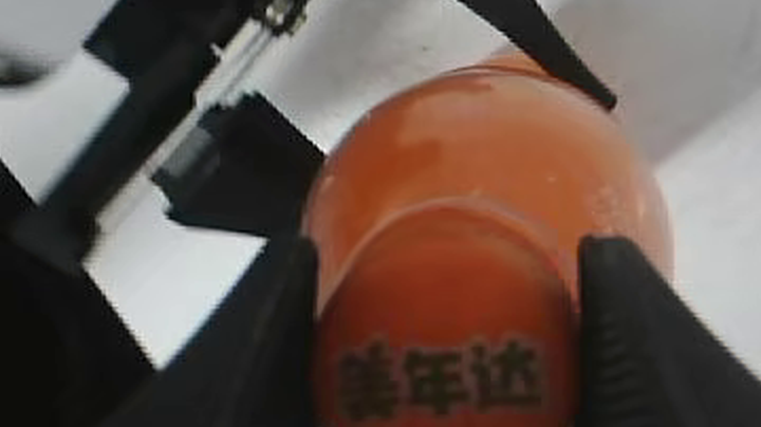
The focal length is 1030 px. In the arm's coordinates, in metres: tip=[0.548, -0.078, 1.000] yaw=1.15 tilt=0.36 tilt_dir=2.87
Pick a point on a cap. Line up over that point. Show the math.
Cap: at (447, 377)
Spot straight below the gripper: (451, 322)
Error right in the picture ≈ 0.000 m
Error up in the picture ≈ -0.003 m
Picture right, in the arm's axes = (cos(yaw), sin(yaw)) = (cos(1.15), sin(1.15)) = (0.408, 0.913)
Picture up, in the arm's axes = (-sin(yaw), cos(yaw)) = (-0.913, 0.408)
Move = error right × picture right + error up × picture up = 0.000 × (0.408, 0.913) + (-0.003) × (-0.913, 0.408) = (0.003, -0.001) m
Target = tip + move = (0.548, -0.078) + (0.003, -0.001) = (0.551, -0.079) m
Length of the move = √(0.003² + (-0.001)²) = 0.003 m
Lined up already (within 0.02 m)? 0.003 < 0.02, so yes
